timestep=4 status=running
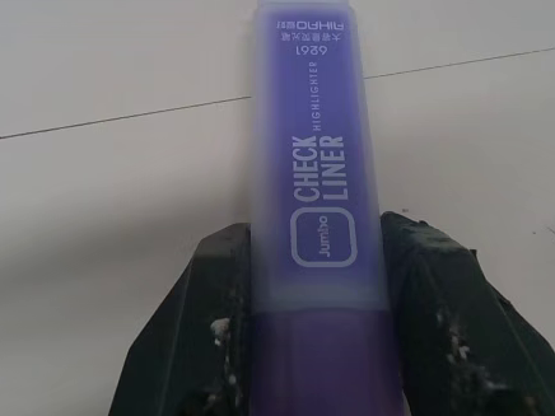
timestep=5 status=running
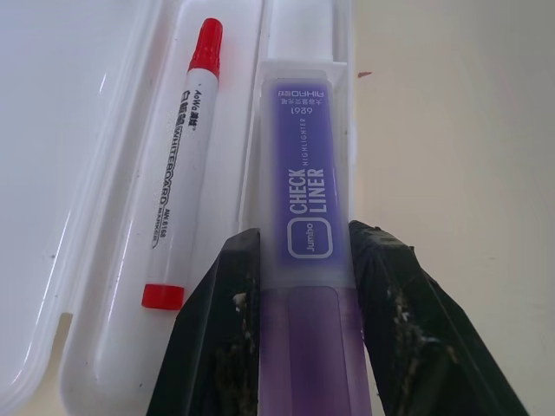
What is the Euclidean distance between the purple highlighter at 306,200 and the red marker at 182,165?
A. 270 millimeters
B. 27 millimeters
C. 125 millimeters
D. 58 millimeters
D
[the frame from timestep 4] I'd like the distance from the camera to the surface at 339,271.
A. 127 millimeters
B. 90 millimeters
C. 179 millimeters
B
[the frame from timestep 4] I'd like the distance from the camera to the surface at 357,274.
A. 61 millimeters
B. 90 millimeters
B
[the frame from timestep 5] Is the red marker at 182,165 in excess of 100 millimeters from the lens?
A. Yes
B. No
A
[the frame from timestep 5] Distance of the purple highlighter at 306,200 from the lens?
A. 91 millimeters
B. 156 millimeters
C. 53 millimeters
A
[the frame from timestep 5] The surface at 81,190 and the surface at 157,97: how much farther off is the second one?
23 millimeters
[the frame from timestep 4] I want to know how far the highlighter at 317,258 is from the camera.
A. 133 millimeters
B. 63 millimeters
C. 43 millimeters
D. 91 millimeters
D
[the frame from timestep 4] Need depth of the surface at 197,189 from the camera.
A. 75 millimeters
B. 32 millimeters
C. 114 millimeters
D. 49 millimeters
C
